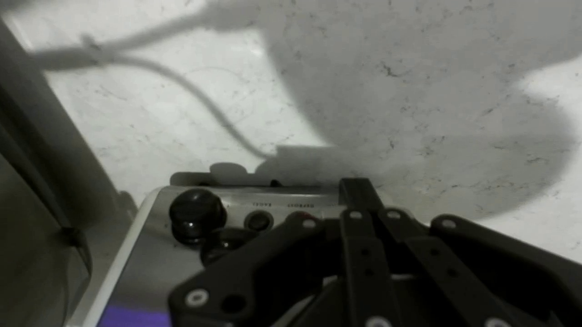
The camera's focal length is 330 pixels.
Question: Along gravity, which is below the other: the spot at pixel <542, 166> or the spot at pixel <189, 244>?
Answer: the spot at pixel <542, 166>

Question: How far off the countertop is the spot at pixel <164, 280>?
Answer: roughly 8.3 cm

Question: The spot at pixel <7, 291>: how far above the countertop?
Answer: roughly 8.7 cm

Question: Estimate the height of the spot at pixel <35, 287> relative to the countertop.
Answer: roughly 7.6 cm

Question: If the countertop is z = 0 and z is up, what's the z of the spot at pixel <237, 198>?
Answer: roughly 3.2 cm

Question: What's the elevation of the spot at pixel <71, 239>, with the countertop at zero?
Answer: roughly 4.6 cm

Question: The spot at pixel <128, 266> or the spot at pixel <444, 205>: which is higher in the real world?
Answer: the spot at pixel <128, 266>

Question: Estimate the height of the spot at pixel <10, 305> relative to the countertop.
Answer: roughly 9.1 cm

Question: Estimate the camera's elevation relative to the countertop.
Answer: roughly 15.2 cm

